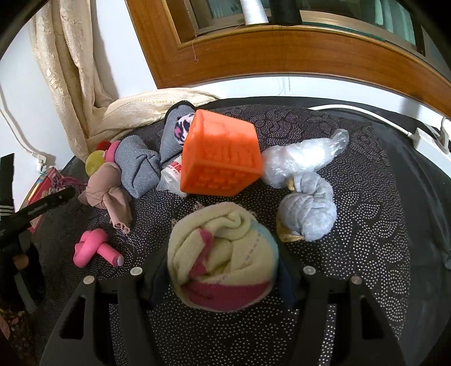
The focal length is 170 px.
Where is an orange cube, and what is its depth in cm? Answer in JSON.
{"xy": [220, 155], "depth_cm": 11.8}
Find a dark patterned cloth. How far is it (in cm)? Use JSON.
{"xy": [366, 197], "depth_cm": 12.4}
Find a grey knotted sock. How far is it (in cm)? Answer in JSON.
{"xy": [307, 208], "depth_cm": 9.8}
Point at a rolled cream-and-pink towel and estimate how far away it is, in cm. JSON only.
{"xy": [223, 253], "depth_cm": 8.2}
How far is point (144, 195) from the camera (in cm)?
20.2
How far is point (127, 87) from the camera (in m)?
0.405
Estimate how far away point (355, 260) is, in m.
0.094
